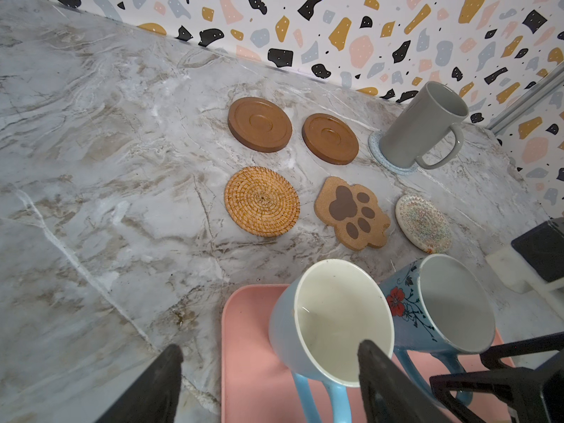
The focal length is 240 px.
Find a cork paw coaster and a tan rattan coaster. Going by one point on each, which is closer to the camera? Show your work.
Cork paw coaster: at (347, 204), depth ≈ 36.5 cm
Tan rattan coaster: at (260, 196), depth ≈ 32.6 cm
Depths: 32.6 < 36.5
Closer to the camera: tan rattan coaster
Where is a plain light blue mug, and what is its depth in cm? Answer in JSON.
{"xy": [330, 310], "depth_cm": 23.9}
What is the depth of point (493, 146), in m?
0.626
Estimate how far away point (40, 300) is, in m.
0.212
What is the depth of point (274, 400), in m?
0.226
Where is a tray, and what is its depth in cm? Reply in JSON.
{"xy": [260, 398], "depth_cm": 22.3}
